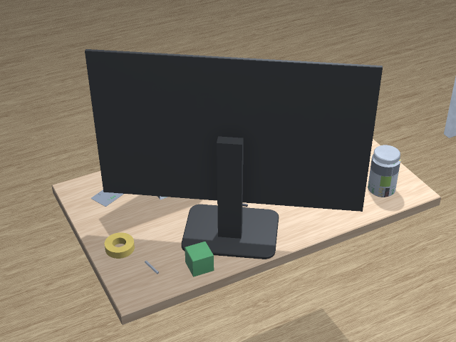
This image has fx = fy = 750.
How much further from the lens than the block @ [199, 258] is the spot at [408, 141]?
A) 3.65 m
B) 1.05 m
C) 1.95 m
C)
So which is further, the spot at [101, 38] or the jar @ [384, 171]?
A) the jar @ [384, 171]
B) the spot at [101, 38]
B)
does the camera sit more than 3 m from the monitor @ [234, 137]
A) Yes
B) No
B)
